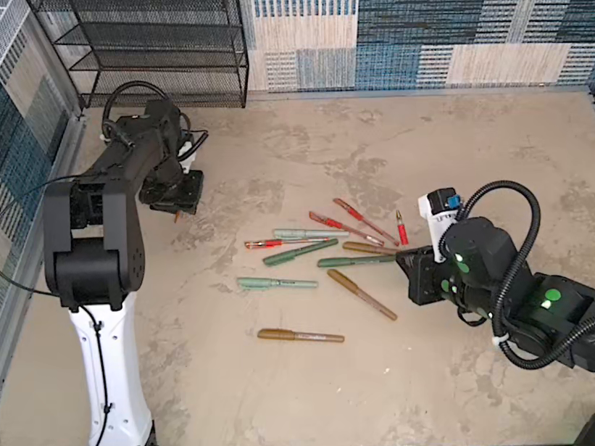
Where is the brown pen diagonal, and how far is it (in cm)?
(356, 289), 92.8 cm
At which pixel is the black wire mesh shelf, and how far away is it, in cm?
(132, 24), 111.1 cm
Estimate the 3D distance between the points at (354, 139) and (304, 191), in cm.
17.0
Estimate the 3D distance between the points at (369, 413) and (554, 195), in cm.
54.0
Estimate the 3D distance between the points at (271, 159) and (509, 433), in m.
0.630
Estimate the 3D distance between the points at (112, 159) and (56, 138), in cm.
61.5
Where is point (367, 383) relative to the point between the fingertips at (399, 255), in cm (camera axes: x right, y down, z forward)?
-4.4, 20.3, 3.3
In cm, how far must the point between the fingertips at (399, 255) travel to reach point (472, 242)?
22.1
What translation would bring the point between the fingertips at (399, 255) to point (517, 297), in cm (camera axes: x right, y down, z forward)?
10.2, 0.8, -20.0
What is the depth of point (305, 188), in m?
1.078
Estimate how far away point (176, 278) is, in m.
0.965
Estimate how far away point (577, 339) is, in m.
0.542
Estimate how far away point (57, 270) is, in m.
0.589
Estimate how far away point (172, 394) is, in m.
0.836
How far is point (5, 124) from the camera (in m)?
1.003
